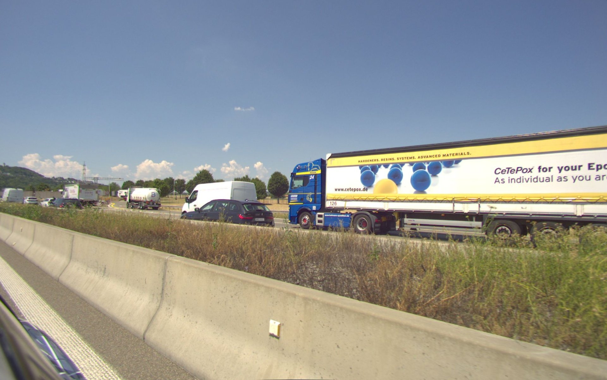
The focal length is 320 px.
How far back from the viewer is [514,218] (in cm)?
1156

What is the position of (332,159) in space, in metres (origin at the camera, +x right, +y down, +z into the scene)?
(1.76, -1.53, 16.68)

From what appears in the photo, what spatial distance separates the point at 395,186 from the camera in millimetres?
14134

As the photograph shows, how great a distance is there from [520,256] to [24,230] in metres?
13.7

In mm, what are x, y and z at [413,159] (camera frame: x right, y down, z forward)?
(4962, -1244, 13692)

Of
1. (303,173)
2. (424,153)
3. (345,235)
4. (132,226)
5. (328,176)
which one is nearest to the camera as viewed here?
(132,226)

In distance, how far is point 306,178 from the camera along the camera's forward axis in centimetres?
1774

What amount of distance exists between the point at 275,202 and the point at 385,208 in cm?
585

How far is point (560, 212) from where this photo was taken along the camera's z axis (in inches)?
408

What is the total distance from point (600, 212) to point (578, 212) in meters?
0.53

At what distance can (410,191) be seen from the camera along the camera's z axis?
44.9 ft

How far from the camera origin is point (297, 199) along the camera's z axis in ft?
58.4

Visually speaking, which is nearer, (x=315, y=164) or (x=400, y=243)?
(x=400, y=243)

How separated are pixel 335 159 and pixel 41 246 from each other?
43.4 ft

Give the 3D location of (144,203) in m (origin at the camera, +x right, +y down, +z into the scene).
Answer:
(-24.30, 2.21, 49.79)

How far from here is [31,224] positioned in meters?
8.01

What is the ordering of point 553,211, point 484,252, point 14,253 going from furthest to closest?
point 553,211
point 484,252
point 14,253

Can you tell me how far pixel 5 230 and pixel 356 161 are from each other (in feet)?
46.0

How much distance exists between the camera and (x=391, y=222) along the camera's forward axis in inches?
561

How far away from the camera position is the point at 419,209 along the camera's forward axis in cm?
1336

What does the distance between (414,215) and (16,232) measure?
558 inches

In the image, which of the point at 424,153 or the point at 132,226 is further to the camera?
the point at 424,153
